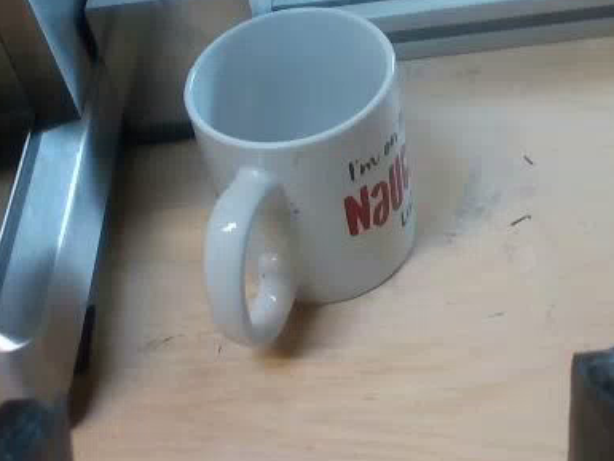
(1) Which is at less depth: the surface at (597, 29) or the surface at (104, 319)?
Solution: surface at (104, 319)
(2) Which is at less depth: the surface at (334, 0) or the surface at (10, 168)?
Solution: surface at (10, 168)
(3) Which is at less depth: the surface at (487, 412) or the surface at (112, 319)?
Solution: surface at (487, 412)
(4) Could you work out the distance between the surface at (10, 168) and the surface at (597, 29)? Answer in cm. Round it.
Solution: 29
(5) depth from camera for the surface at (214, 75)
Answer in cm. Round it.
Solution: 39
(6) The surface at (112, 319) and the surface at (487, 412): distance? Answer in cm. Round it.
Solution: 17
